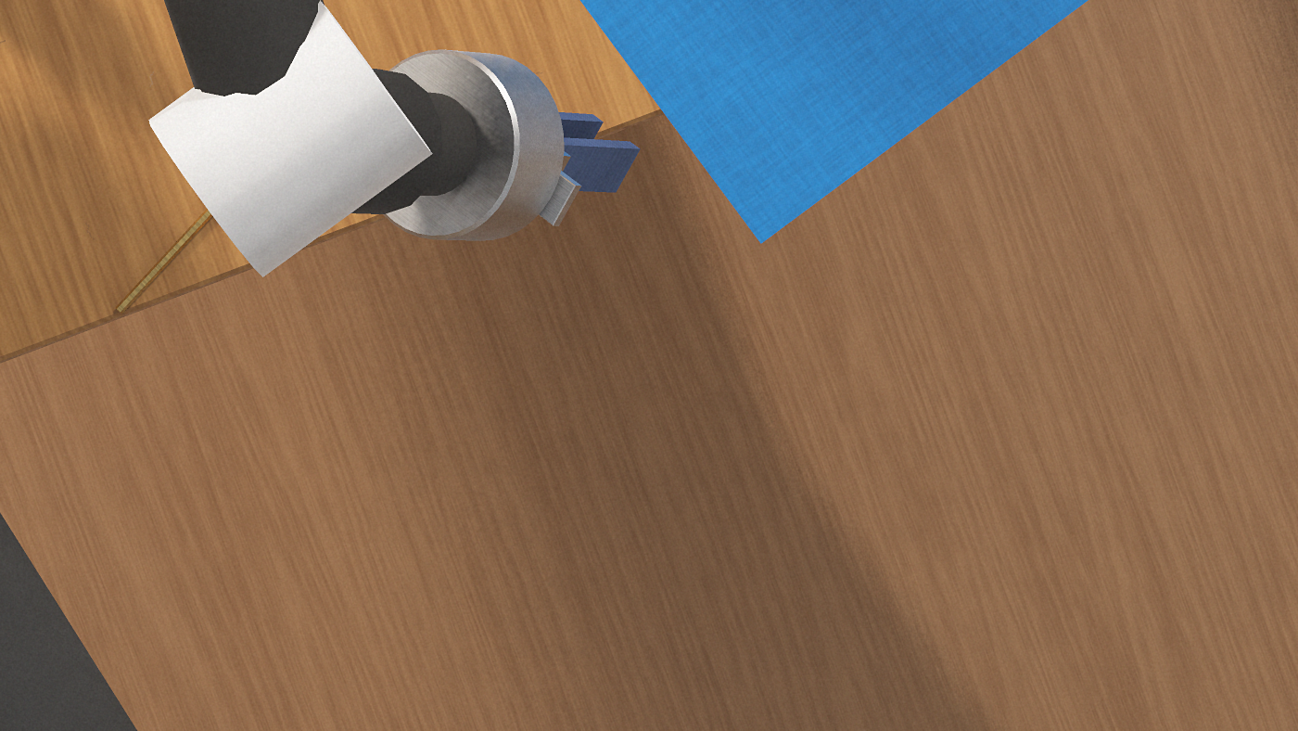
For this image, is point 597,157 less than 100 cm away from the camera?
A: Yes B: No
B
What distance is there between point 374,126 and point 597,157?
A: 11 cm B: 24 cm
B
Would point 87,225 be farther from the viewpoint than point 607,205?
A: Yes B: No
B
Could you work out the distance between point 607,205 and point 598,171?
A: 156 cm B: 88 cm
B
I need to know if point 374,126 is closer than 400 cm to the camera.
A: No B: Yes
B
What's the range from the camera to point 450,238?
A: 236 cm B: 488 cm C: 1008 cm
A
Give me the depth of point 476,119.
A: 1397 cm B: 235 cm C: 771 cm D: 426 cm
B
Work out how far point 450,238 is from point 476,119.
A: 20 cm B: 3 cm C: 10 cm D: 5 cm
D
